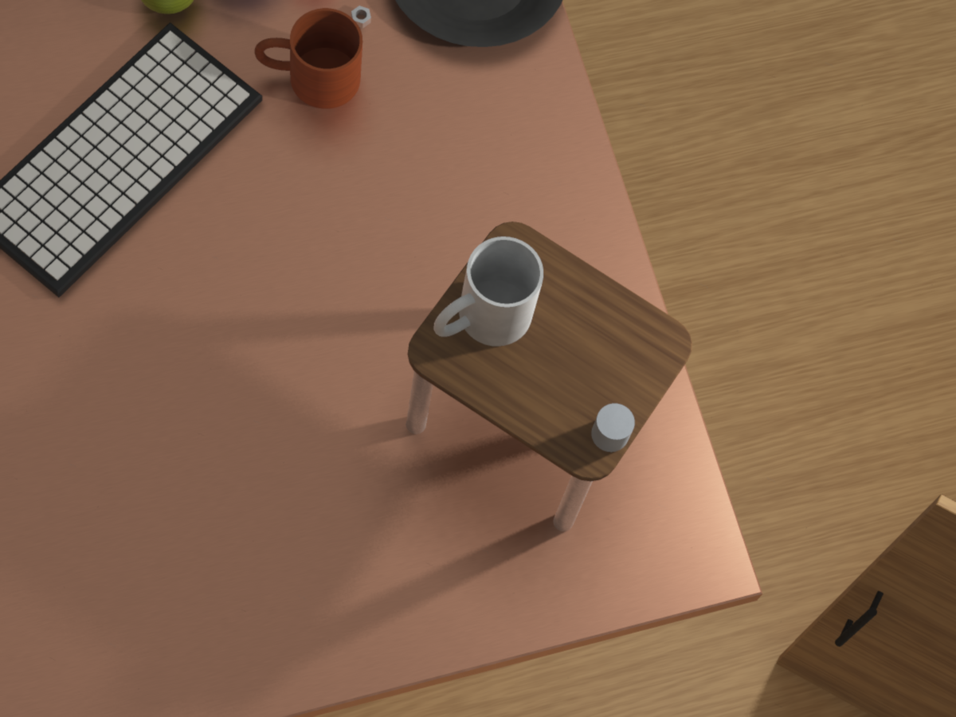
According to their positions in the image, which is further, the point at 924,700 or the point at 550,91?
the point at 924,700

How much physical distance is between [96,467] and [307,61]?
491 mm

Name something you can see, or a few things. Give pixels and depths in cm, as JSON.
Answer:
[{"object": "cylinder", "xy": [613, 427], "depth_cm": 173.2}, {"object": "mug", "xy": [320, 57], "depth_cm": 208.8}]

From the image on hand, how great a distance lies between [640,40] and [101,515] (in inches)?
62.10

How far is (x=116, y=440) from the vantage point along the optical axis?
1.919 meters

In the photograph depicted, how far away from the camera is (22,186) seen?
78.35 inches

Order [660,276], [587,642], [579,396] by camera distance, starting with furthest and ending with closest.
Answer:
1. [660,276]
2. [587,642]
3. [579,396]

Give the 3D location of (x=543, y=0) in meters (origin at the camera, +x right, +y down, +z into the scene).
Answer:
(0.071, -0.385, 2.125)

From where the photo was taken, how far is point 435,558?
190.3cm

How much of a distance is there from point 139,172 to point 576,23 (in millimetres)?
1324

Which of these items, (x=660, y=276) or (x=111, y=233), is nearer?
(x=111, y=233)

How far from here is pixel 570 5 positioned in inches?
125.67

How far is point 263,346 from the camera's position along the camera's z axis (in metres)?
1.967

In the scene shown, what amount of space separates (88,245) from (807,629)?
117.9cm

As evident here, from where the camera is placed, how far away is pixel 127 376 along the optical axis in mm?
1944

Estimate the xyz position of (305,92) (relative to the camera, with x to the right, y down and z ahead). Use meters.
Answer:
(-0.179, -0.276, 2.050)

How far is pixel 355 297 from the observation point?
6.545 ft

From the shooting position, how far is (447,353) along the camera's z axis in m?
1.781
